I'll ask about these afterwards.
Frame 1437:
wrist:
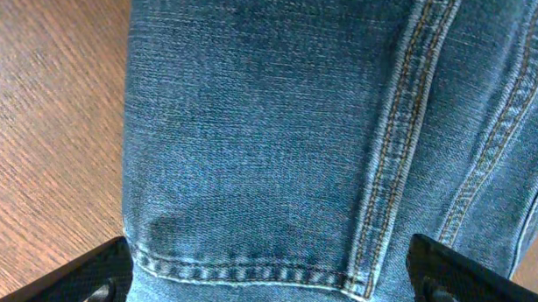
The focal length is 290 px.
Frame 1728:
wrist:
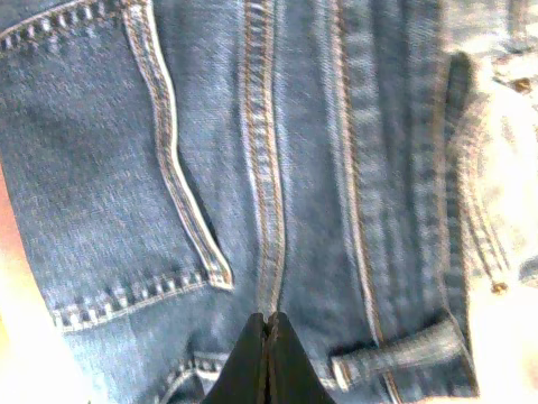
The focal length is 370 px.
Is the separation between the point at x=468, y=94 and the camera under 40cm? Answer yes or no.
Yes.
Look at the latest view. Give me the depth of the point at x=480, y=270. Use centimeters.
Measured from the camera, the point at x=480, y=270 is 19.9cm away.
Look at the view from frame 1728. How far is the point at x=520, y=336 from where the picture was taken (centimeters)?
The scene depth at the point at x=520, y=336 is 21.0cm.
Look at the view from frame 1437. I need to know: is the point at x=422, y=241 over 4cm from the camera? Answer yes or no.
Yes.
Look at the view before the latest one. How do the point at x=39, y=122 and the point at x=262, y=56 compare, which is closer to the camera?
Weighing the point at x=39, y=122 against the point at x=262, y=56 for camera distance, the nearer is the point at x=262, y=56.
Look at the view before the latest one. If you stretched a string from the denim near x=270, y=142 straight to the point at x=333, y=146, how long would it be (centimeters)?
The distance separating the denim near x=270, y=142 and the point at x=333, y=146 is roughly 2.5cm.
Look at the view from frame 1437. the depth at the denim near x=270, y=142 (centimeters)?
The denim near x=270, y=142 sits 10.5cm from the camera.
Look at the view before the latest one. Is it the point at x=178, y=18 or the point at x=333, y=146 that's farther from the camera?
From the camera's viewpoint, the farther of the point at x=178, y=18 and the point at x=333, y=146 is the point at x=333, y=146.
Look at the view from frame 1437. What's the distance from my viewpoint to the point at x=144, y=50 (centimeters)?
The scene depth at the point at x=144, y=50 is 9.4cm.
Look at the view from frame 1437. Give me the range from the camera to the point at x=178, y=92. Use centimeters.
The scene depth at the point at x=178, y=92 is 9.5cm.
